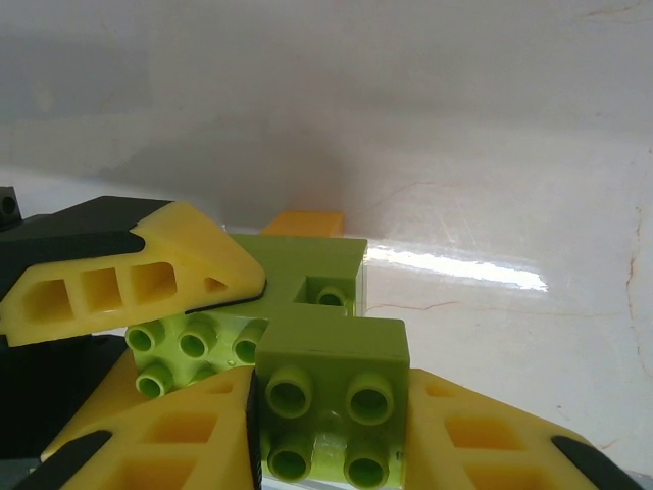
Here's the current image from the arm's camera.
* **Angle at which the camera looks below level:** 65°
